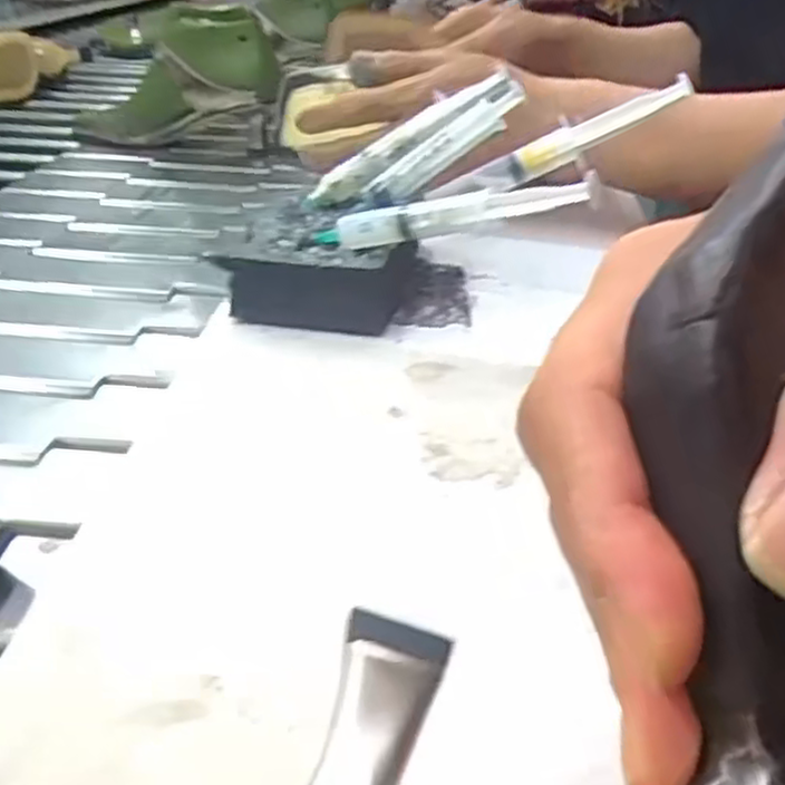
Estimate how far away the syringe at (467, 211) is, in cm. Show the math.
Opposite edges: (312, 238), (589, 189)
Physical size ≈ 12.8 cm
Size in the image = sqrt((589 - 312)^2 + (238 - 189)^2) = 281 px
Focal length ≈ 840 px
Distance = focal length * physical size / size in the image = 840 * 12.8 / 281 = 38.3 cm
